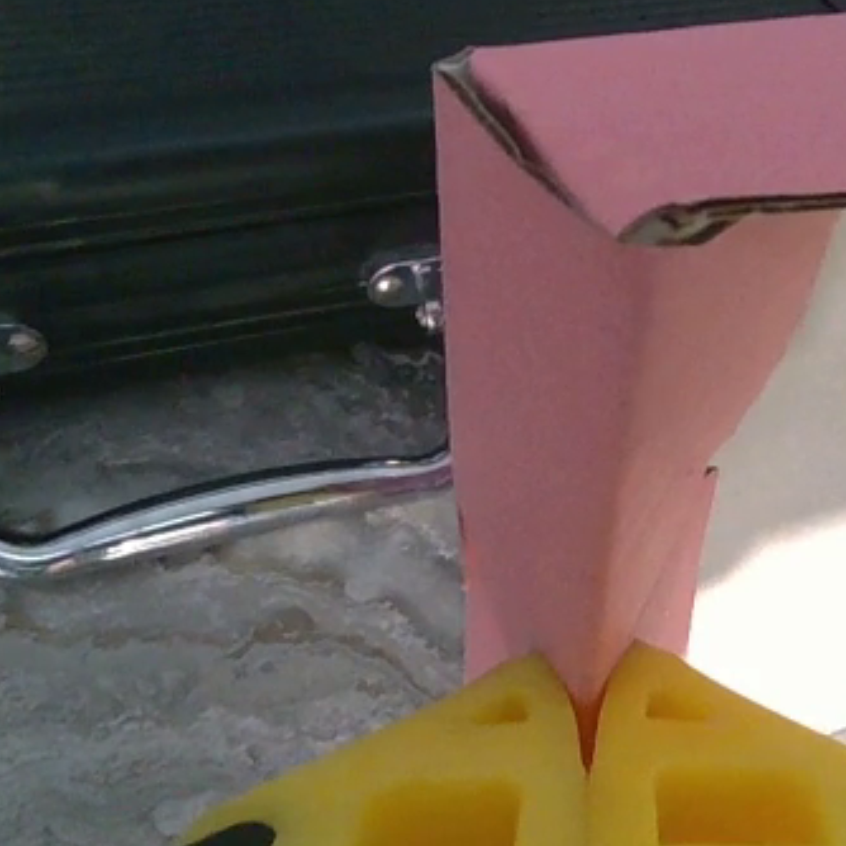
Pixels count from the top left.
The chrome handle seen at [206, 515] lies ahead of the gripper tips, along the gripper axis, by 3.1 inches.
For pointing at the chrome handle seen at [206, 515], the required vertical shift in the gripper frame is down.
